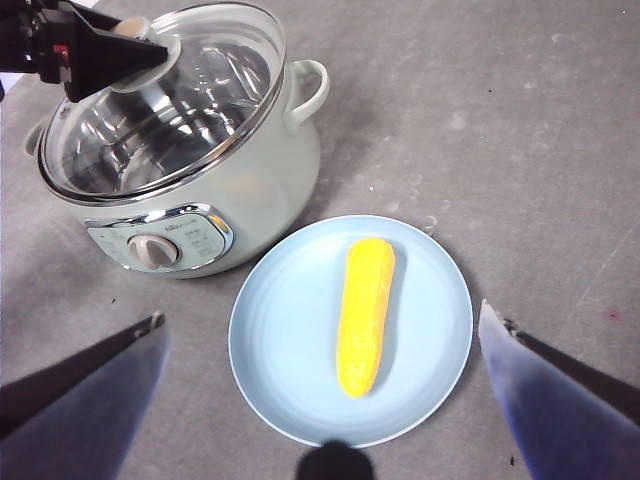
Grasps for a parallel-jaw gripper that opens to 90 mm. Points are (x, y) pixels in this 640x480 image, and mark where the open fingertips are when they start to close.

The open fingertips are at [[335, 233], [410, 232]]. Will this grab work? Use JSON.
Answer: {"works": false, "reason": "misses"}

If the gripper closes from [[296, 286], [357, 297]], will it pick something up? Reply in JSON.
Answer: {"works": false, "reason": "finger_hits_object"}

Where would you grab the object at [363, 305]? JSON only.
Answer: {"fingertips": [[334, 318], [402, 319]]}

